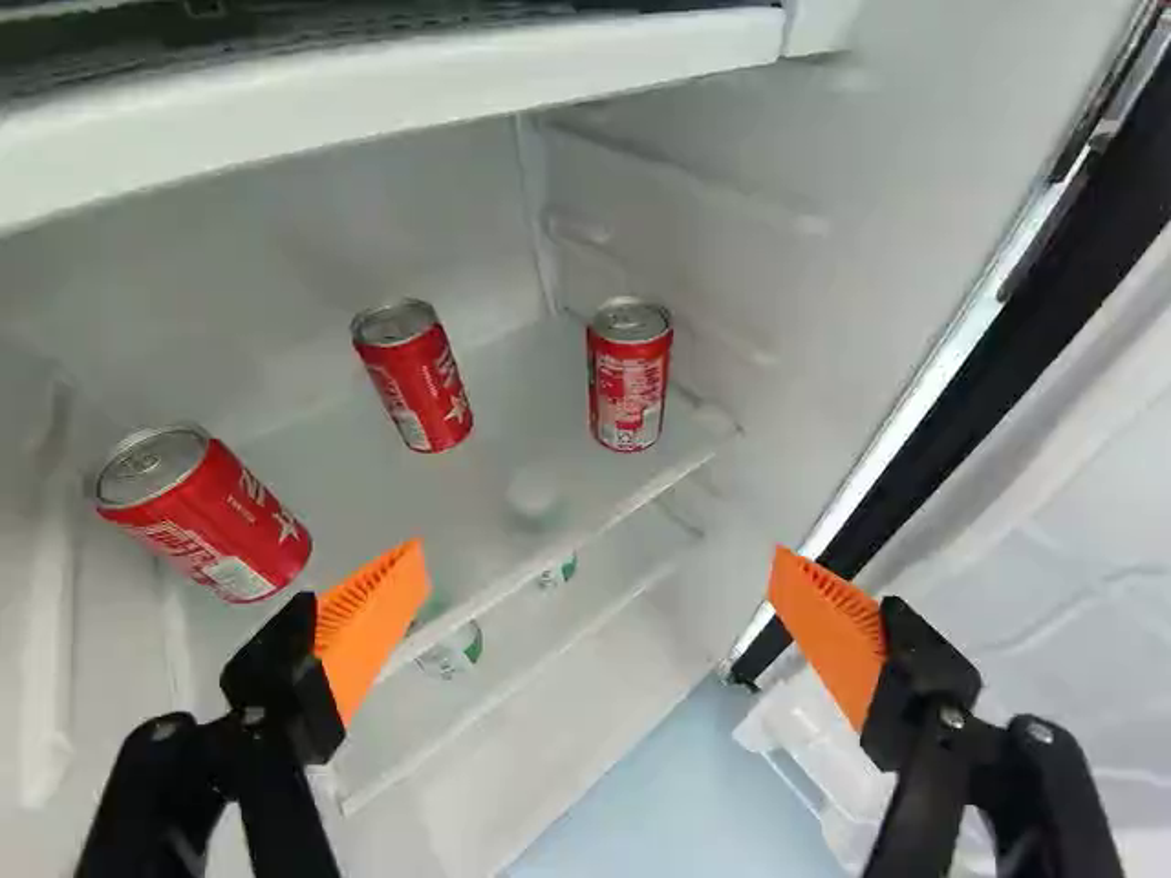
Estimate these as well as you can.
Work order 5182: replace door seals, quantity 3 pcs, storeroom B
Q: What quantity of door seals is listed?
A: 3 pcs
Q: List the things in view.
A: Fridge, shelves, red cans, fridge door, gripper fingers
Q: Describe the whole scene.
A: The view looks into a white fridge with its door open on the right. Three red cans with silver tops stand on a shelf, and a few white and green items sit on a lower level. Two black gripper fingers with orange tips are in the foreground.
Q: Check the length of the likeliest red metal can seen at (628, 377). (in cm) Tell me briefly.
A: Somewhere around 11.1 cm.
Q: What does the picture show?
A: A gripper with orange fingertips reaches toward an open fridge with red drink cans on a shelf.
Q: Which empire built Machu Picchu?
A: The Inca Empire
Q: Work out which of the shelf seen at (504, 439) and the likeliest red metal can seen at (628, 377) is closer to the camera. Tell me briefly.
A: the likeliest red metal can
